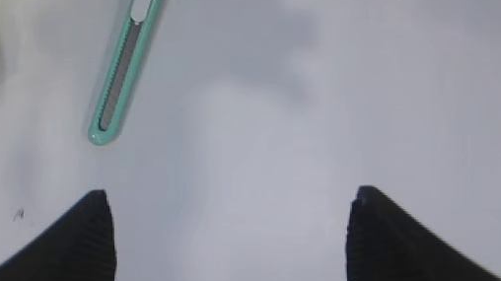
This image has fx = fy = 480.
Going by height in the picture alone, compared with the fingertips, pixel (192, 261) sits lower.
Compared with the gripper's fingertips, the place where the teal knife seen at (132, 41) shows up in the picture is higher.
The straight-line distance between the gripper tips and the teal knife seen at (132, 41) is 18 cm.
